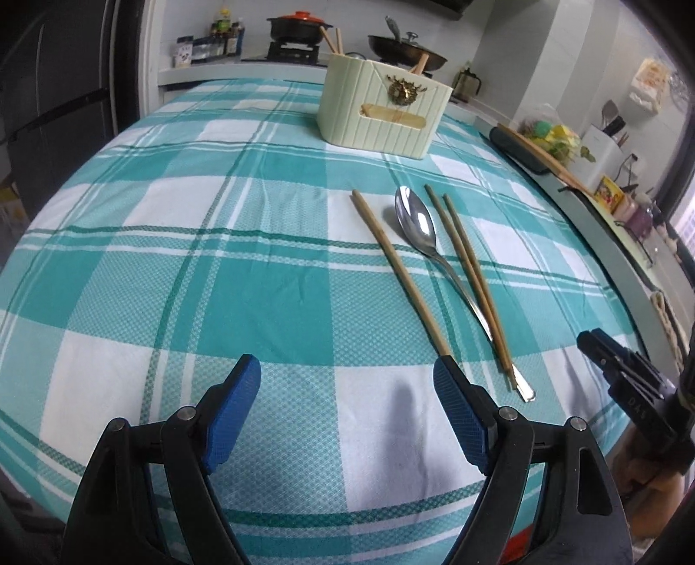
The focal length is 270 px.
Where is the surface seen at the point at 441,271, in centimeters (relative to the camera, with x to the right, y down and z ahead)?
(7.5, -1.2, 20.0)

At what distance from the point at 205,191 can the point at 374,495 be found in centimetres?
24.8

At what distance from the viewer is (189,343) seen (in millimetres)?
121

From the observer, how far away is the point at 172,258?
151mm

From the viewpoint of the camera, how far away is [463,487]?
9.8 centimetres

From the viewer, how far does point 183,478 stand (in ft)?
0.143

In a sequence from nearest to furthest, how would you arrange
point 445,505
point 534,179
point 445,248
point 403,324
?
point 445,505 → point 403,324 → point 445,248 → point 534,179

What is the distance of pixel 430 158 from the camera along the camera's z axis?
0.372 metres

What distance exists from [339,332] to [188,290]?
93 mm

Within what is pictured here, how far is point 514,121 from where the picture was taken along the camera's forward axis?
73.6 cm

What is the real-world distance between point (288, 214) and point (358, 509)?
0.649ft

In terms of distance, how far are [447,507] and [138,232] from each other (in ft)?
0.867

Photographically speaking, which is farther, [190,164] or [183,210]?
[190,164]

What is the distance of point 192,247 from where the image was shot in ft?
0.527

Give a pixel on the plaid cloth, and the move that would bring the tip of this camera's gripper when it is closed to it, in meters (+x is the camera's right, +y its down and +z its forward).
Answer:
[195, 243], offset (-0.103, -0.065, 0.033)

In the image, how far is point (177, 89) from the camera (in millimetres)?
514

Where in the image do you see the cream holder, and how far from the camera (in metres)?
(378,113), 0.283 metres

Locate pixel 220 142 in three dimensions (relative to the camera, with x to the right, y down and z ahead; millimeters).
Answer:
(-151, -177, 266)

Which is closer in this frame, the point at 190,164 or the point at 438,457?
the point at 438,457
